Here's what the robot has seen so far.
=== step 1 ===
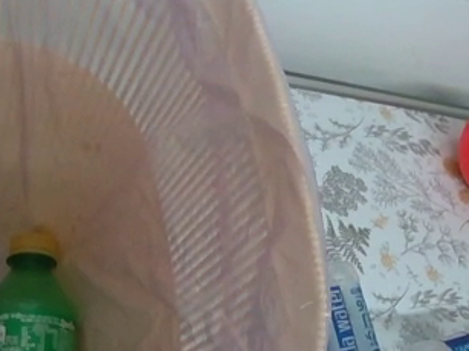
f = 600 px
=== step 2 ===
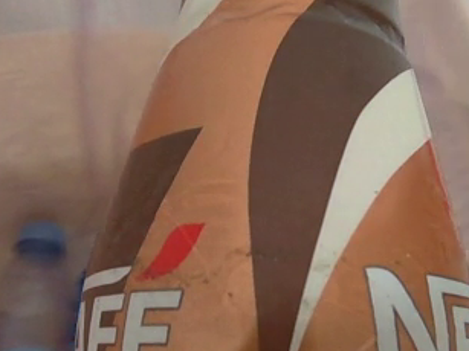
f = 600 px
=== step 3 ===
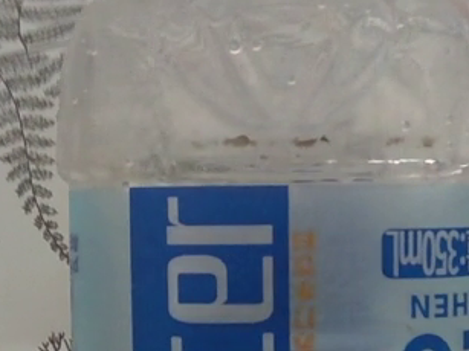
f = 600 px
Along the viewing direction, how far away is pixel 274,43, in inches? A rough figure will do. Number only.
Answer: 3
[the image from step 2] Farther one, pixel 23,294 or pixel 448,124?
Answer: pixel 23,294
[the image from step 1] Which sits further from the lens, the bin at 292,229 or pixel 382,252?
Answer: pixel 382,252
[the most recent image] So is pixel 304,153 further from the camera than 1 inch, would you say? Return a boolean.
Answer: True
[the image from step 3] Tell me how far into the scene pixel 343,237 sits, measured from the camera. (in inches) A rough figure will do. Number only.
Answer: 2
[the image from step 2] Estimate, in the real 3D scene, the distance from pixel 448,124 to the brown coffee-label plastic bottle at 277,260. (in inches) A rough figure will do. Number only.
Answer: 5
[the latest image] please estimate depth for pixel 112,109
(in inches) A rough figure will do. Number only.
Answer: 3
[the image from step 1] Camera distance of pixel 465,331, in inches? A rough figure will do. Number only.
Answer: 21
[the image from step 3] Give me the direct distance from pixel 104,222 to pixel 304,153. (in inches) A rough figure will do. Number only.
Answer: 1
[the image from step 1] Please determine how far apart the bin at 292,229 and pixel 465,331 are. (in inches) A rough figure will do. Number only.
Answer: 17
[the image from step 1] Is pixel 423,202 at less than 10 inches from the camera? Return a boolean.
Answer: False
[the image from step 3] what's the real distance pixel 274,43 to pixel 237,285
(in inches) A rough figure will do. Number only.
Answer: 1
